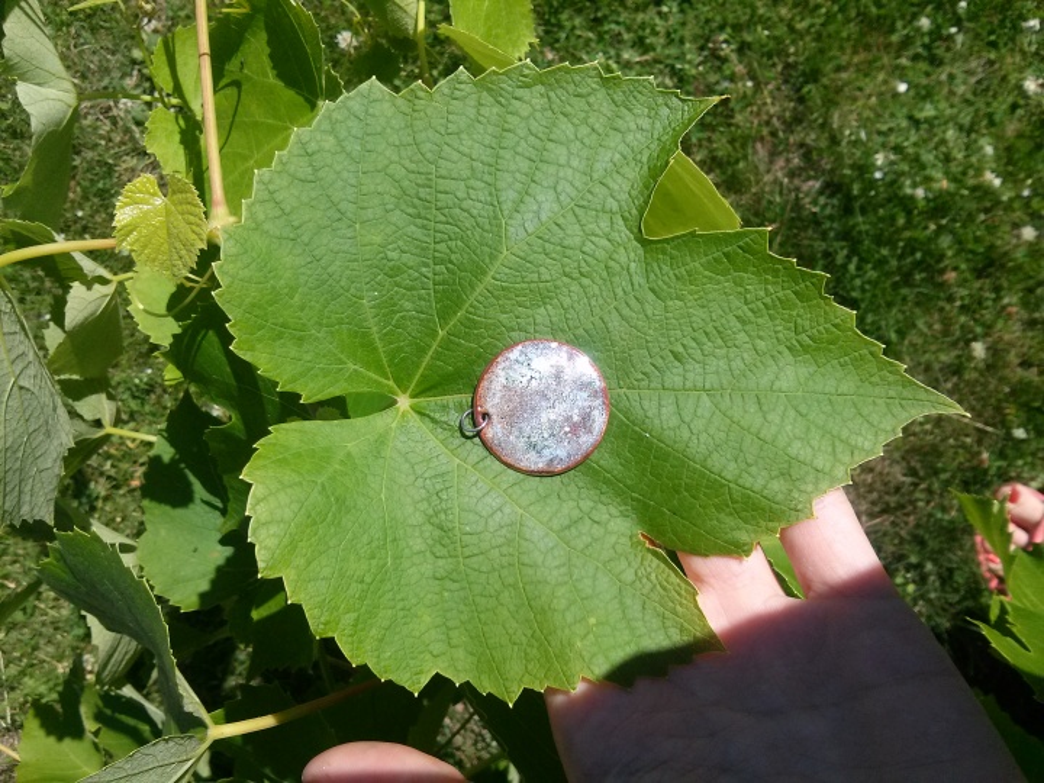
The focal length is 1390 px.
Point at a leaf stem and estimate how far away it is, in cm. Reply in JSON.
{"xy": [286, 714], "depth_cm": 27.7}
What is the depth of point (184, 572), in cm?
32.8
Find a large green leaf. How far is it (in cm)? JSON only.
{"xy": [485, 279], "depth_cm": 27.1}
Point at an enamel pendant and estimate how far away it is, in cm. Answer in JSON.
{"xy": [540, 408], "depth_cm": 27.1}
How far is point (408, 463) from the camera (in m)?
0.272
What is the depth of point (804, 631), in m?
0.301
